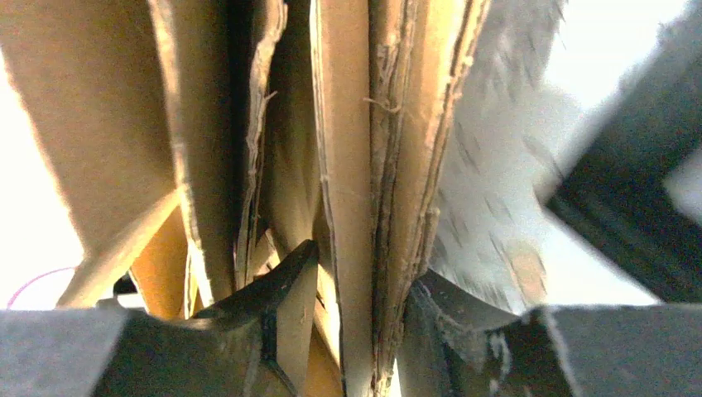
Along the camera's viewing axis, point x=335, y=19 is 7.6 centimetres out.
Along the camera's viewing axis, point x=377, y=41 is 8.2 centimetres out.
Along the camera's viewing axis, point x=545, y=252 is 9.8 centimetres out.
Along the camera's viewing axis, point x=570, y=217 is 8.9 centimetres out.
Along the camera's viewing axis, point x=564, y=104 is 8.3 centimetres out.
